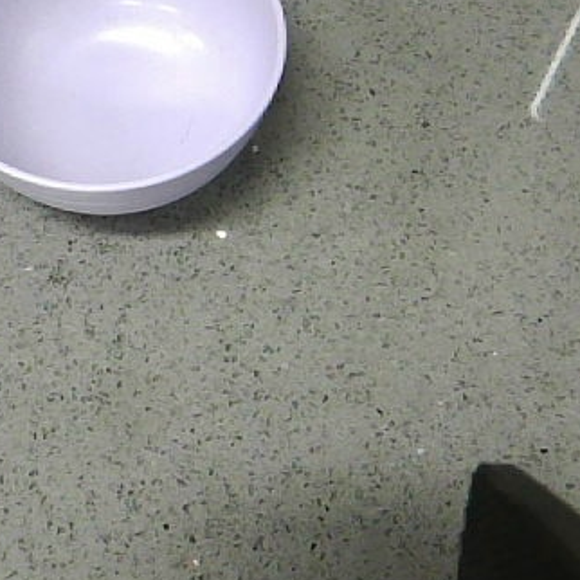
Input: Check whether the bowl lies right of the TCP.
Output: No
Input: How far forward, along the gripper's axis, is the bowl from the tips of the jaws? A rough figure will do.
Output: 29 centimeters
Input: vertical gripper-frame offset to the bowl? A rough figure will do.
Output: Up 4 centimeters
